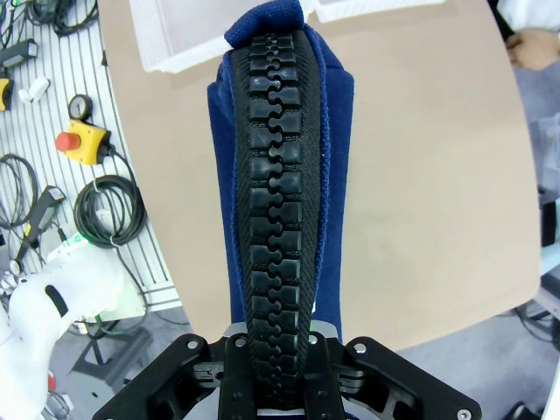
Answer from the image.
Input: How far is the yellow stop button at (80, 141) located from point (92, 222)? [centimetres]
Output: About 16.9 cm, straight-line.
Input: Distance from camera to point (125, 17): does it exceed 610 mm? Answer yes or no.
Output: No
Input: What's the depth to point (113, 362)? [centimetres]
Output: The depth is 124.6 cm.
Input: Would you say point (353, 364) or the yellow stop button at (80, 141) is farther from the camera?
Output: The yellow stop button at (80, 141) is further away.
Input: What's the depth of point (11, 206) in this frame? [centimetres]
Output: 61.5 cm or so.
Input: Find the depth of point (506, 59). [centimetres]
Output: Somewhere near 35.2 cm.
